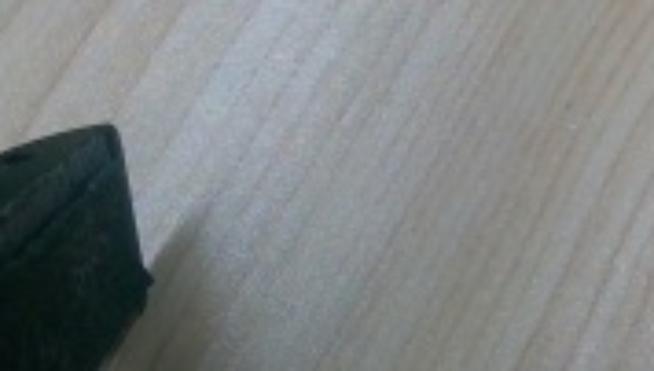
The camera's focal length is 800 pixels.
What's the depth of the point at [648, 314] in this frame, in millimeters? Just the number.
88
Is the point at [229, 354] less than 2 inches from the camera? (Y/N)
N
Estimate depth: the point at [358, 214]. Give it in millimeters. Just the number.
99
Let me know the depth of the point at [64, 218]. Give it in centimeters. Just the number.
7.5
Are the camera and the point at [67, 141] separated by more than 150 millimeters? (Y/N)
N
